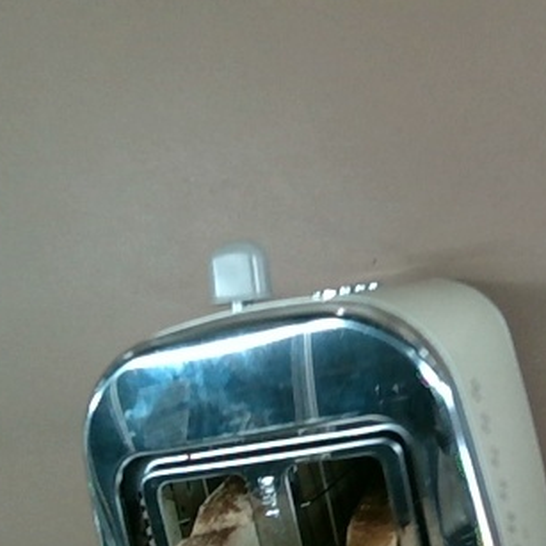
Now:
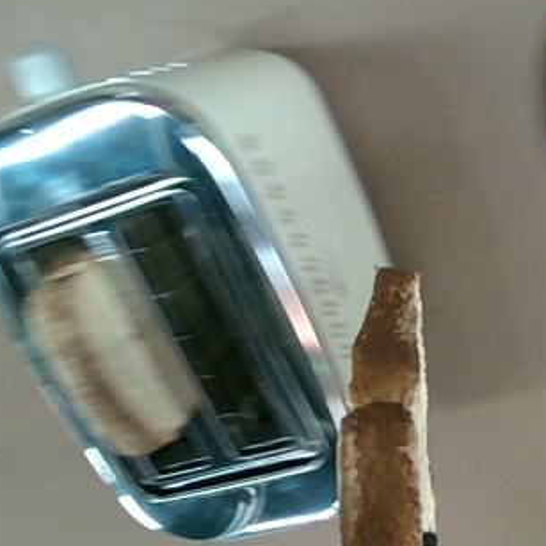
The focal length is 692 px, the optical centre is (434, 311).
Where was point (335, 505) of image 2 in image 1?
out of view
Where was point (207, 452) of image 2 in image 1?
out of view
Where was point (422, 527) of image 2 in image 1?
moved
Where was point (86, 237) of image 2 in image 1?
[256, 481]
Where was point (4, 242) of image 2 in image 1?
[153, 470]
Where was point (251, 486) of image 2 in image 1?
out of view
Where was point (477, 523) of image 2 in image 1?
out of view
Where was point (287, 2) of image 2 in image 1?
[490, 238]
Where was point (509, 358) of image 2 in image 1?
out of view
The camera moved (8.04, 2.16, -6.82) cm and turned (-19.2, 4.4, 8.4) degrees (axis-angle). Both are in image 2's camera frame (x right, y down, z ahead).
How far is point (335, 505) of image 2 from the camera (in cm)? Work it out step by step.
Same point in image 1: out of view, so can't triangulate
Depth ≈ 38.0 cm
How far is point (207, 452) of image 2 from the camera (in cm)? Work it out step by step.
Same point in image 1: out of view, so can't triangulate
Depth ≈ 37.4 cm
